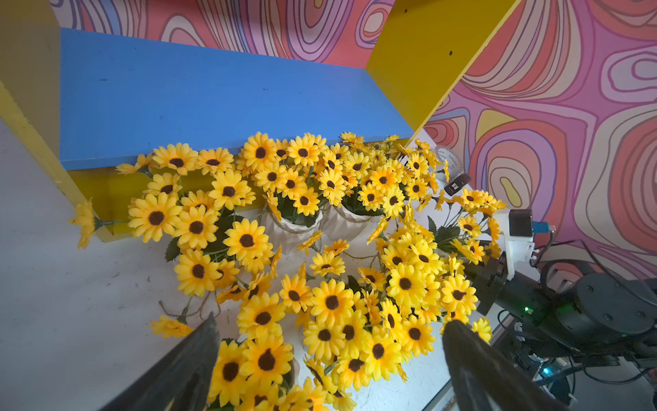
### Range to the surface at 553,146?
59.0 cm

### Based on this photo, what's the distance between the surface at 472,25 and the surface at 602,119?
44.3 cm

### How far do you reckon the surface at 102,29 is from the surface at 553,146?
102.3 cm

